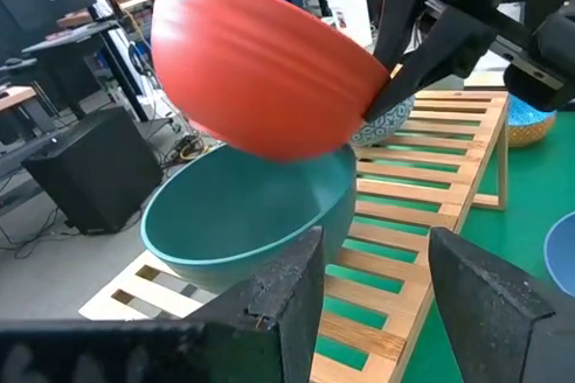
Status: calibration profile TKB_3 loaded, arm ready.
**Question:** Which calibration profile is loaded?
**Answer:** TKB_3

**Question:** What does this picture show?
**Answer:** A robot's wrist camera looks past its own gripper at several bowls and a slatted wooden rack on a green surface, with another gripper holding one of the bowls.

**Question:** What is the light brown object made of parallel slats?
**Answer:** It is a wooden rack.

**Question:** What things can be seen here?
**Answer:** Bowls, a wooden rack, robot grippers, cables, a black box

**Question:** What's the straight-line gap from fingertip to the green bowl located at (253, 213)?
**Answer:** 9.0 inches from the fingertips.

